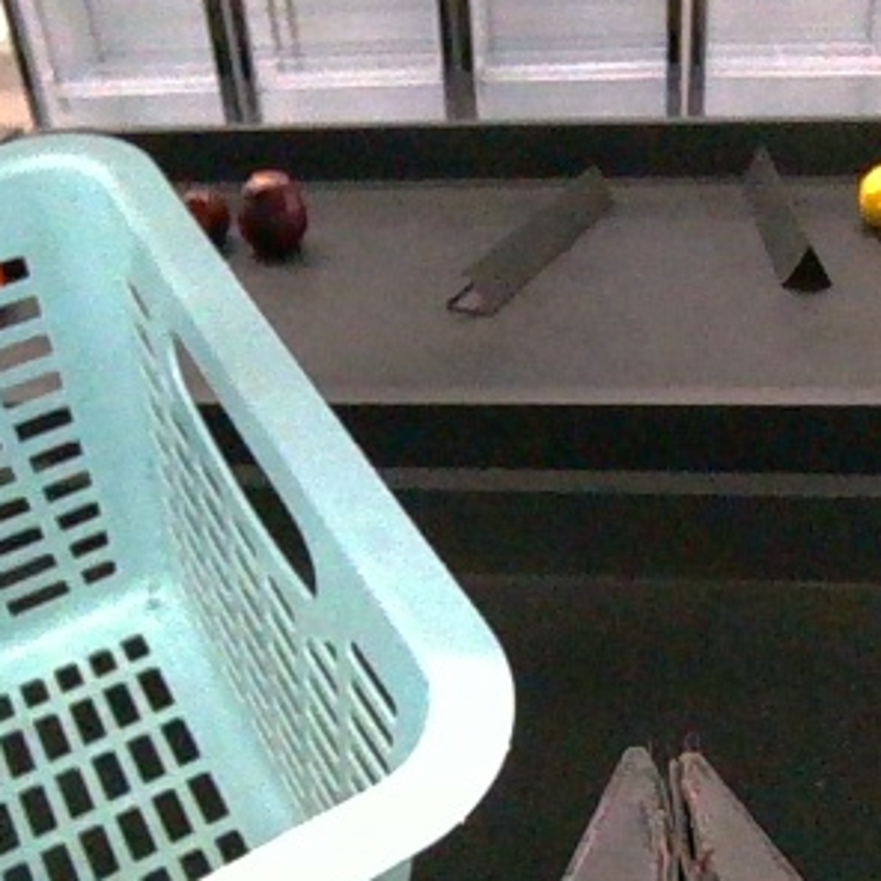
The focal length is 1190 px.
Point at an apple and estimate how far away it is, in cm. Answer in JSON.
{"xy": [272, 194], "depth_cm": 128.9}
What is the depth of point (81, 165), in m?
0.376
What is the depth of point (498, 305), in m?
1.179
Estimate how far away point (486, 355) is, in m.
1.087
